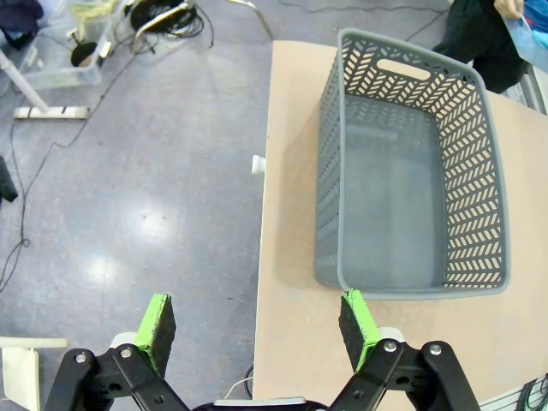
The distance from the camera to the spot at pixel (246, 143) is 134cm.
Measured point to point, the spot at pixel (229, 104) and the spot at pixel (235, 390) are 125cm apart.
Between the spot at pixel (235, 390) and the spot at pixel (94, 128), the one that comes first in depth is the spot at pixel (235, 390).
